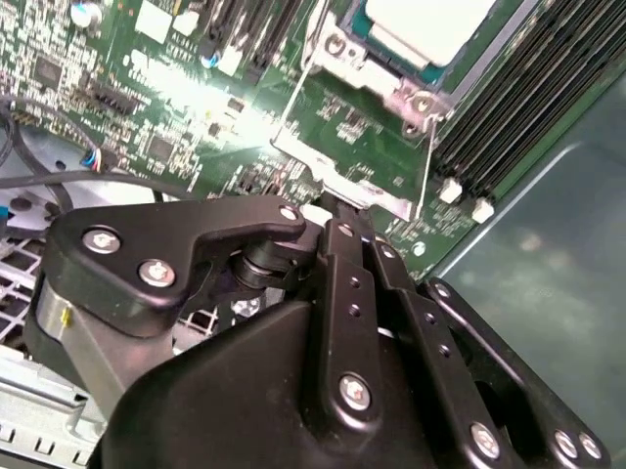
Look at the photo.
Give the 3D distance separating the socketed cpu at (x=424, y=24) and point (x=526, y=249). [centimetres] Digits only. 10.8
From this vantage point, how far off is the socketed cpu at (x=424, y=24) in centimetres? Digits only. 15.5
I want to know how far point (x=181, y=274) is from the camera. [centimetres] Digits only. 7.7
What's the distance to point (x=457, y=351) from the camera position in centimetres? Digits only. 9.0
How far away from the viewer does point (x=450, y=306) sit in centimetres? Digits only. 11.7
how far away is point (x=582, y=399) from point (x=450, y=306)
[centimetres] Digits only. 15.3
